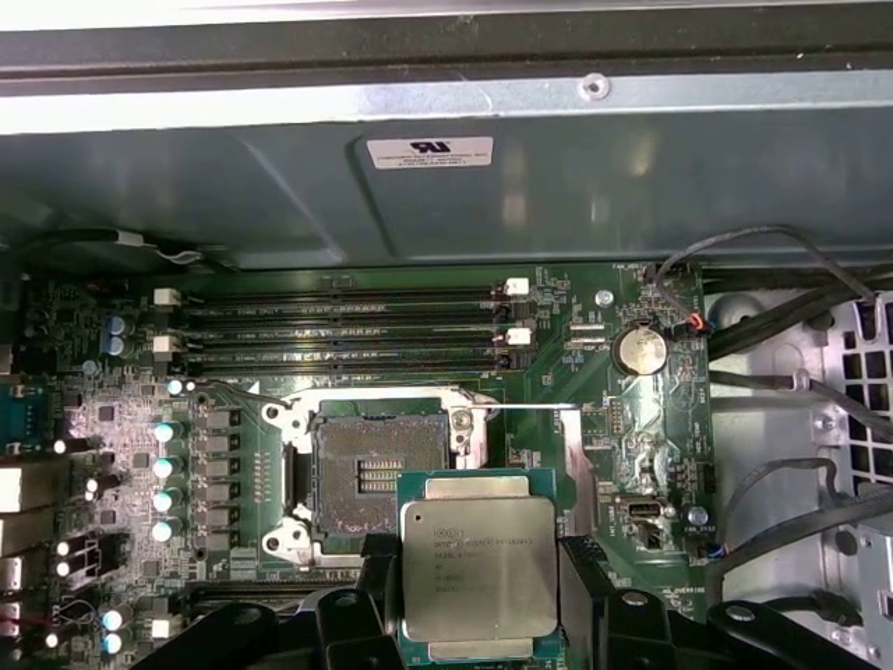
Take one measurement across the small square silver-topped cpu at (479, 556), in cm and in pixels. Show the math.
Actual size: about 3.8 cm
Edge pixels: (477, 499), (482, 640)
Size in pixels = sqrt((482 - 477)^2 + (640 - 499)^2) = 141 px
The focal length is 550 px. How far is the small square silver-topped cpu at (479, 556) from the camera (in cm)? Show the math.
Distance = focal length * actual size / size in pixels = 550 * 3.8 / 141 = 14.8 cm
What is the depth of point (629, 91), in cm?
9.6
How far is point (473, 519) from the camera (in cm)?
15.0
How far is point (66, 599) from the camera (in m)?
0.230
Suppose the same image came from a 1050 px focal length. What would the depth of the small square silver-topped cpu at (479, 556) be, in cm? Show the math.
Distance = focal length * actual size / size in pixels = 1050 * 3.8 / 141 = 28.3 cm
